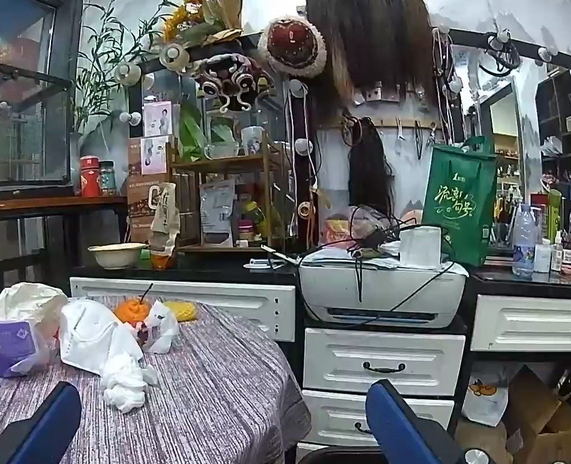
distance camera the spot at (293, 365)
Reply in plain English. The camera is 90.8 cm from the spot at (293, 365).
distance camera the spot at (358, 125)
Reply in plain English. The camera is 117.0 cm from the spot at (358, 125).
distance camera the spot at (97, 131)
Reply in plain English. The camera is 150.0 cm from the spot at (97, 131).
